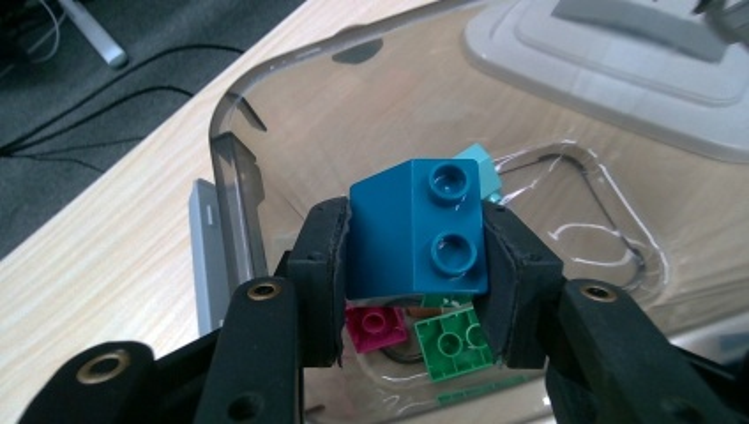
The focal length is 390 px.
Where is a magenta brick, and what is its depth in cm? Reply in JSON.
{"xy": [380, 325], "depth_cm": 22.1}
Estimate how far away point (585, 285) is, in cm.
7.1
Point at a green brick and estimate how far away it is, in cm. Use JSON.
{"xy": [454, 345], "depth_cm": 20.8}
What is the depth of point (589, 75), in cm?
29.2
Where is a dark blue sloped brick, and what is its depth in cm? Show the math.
Pixel: (416, 232)
Opposite edges: (412, 159), (417, 299)
Size in pixels = √((417 - 412)² + (299 - 159)²) = 140 px
True size ≈ 3.3 cm
Depth = focal length × true size / size in pixels = 390 × 3.3 / 140 = 9.2 cm
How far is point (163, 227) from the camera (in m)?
0.30
